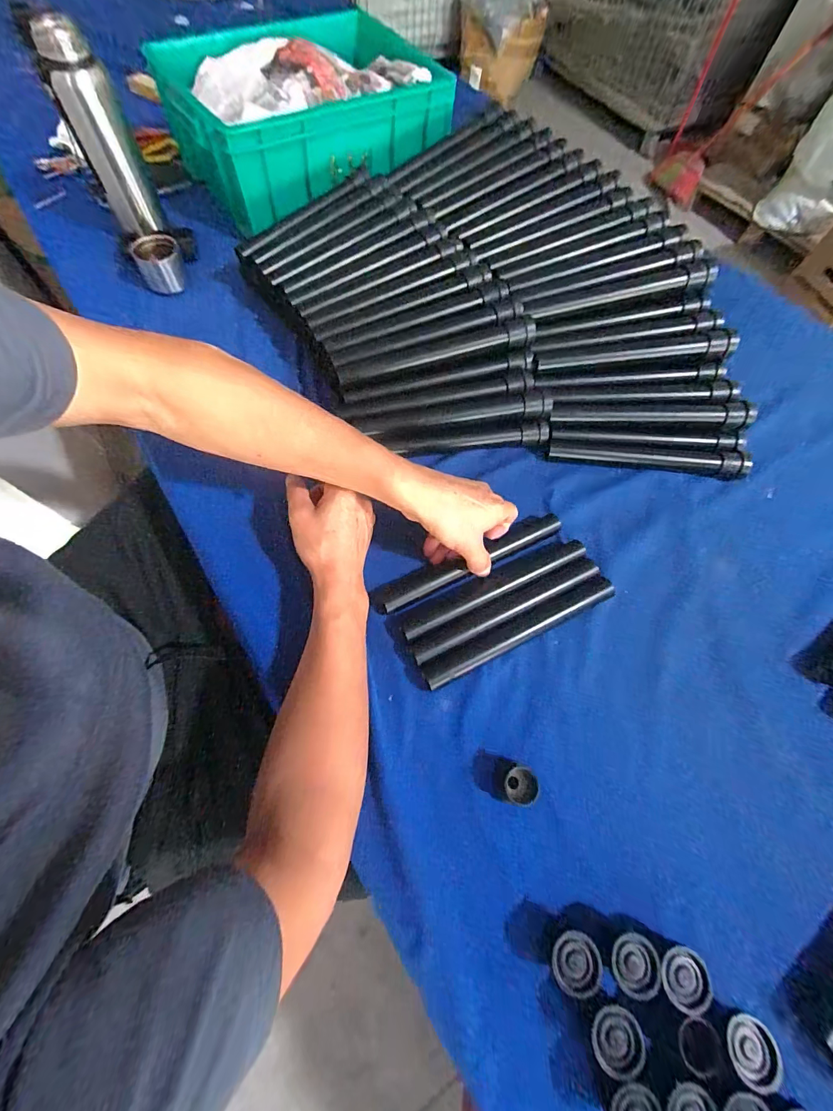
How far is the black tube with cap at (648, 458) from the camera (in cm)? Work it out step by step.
Edge pixels: (545, 454), (752, 467)
Real size ≈ 25.8 cm
Size in the image = sqrt((752 - 545)^2 + (467 - 454)^2) = 207 px
Focal length ≈ 400 px
Depth = focal length * real size / size in the image = 400 * 25.8 / 207 = 49.9 cm
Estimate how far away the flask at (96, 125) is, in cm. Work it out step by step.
Edge pixels: (43, 11), (154, 235)
Real size ≈ 34.5 cm
Size in the image = sqrt((154 - 43)^2 + (235 - 11)^2) = 250 px
Depth = focal length * real size / size in the image = 400 * 34.5 / 250 = 55.2 cm
